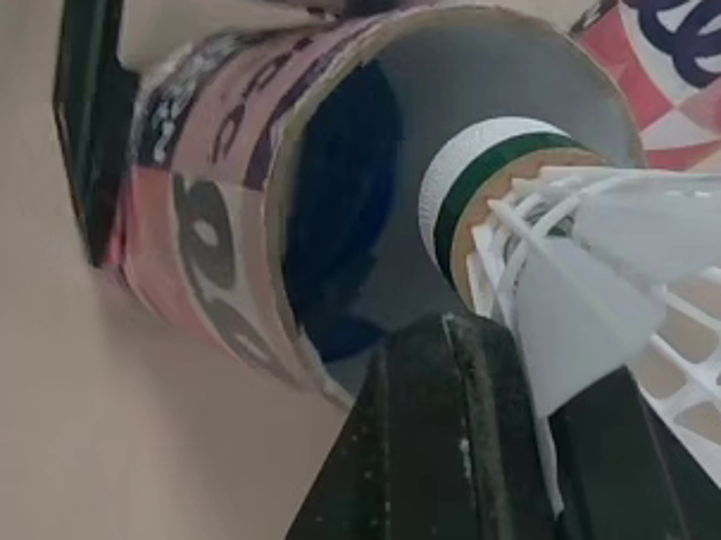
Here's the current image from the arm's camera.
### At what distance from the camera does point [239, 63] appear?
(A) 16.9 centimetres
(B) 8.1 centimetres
A

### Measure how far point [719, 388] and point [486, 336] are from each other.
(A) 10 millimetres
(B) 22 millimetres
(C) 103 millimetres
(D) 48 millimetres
D

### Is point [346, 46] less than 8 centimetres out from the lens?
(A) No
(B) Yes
A

